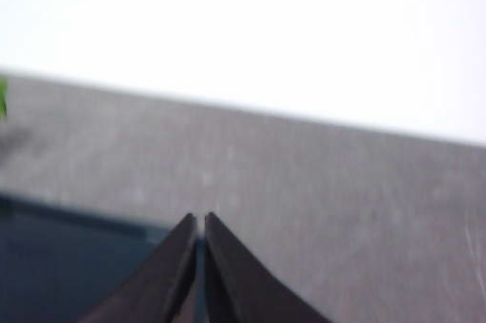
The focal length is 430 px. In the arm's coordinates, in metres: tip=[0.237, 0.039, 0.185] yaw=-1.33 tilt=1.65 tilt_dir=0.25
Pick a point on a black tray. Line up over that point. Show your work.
Black tray: at (2, 261)
Spot straight below the gripper: below the picture
Error right in the picture ≈ -0.149 m
Error up in the picture ≈ 0.187 m
Picture right, in the arm's axes = (cos(yaw), sin(yaw)) = (cos(-1.33), sin(-1.33)) = (0.238, -0.971)
Picture up, in the arm's axes = (-sin(yaw), cos(yaw)) = (0.971, 0.238)
Move = error right × picture right + error up × picture up = -0.149 × (0.238, -0.971) + 0.187 × (0.971, 0.238) = (0.146, 0.189) m
Target = tip + move = (0.237, 0.039) + (0.146, 0.189) = (0.383, 0.228) m
Distance to move = √(0.146² + 0.189²) = 0.239 m
Lined up before the move (within 0.02 m)? 0.239 ≥ 0.02, so no
